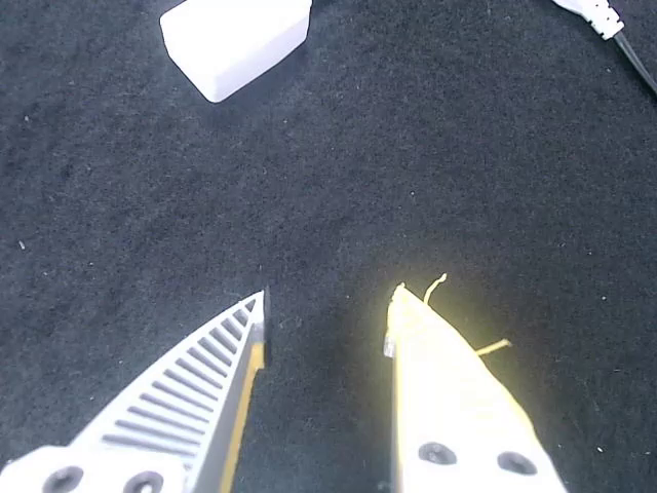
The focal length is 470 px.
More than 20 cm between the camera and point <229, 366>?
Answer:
No.
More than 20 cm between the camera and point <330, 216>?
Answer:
No.
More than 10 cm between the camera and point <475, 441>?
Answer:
No.
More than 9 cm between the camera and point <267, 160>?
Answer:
Yes.
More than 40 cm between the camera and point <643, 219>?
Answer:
No.
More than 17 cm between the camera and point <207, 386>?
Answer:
No.
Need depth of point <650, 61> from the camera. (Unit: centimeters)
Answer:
About 20.1 cm.
